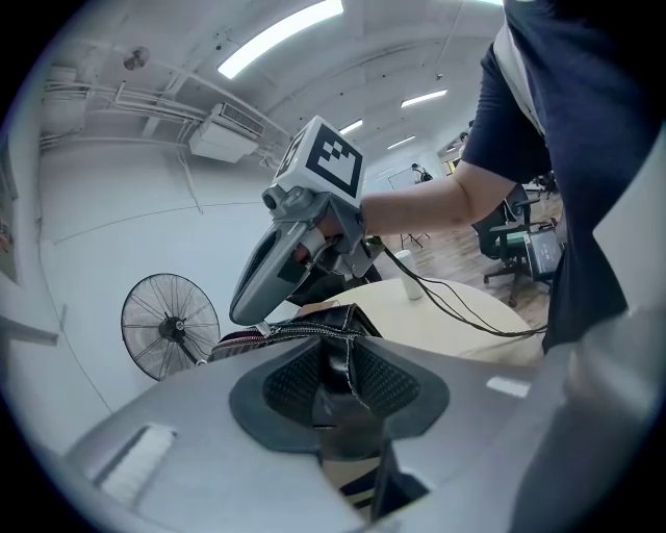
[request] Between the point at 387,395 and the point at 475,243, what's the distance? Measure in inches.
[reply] 117.0
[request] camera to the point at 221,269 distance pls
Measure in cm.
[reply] 153.8
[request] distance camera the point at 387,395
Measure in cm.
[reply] 6.2
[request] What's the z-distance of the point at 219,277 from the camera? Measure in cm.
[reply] 148.1
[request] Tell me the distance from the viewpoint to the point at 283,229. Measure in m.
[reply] 0.145
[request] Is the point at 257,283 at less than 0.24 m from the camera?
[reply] yep
